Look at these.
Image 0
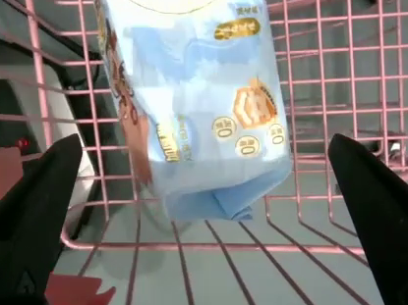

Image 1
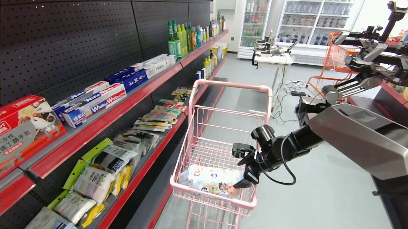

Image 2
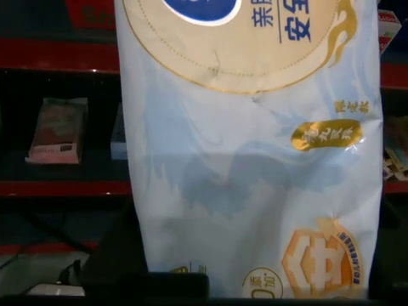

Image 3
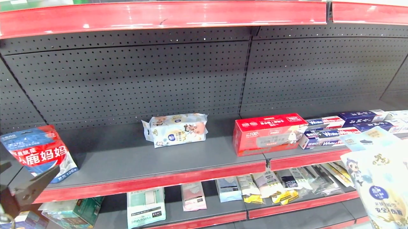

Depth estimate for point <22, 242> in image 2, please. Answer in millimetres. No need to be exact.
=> 1066 millimeters
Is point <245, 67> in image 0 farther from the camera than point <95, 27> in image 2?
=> No
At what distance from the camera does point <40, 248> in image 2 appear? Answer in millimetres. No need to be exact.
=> 1075 millimeters
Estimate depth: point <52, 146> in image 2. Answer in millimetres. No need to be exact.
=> 748 millimeters
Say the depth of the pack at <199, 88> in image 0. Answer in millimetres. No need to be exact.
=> 139 millimeters
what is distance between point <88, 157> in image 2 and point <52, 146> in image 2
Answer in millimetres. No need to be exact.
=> 90 millimeters
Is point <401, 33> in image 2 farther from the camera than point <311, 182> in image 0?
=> No
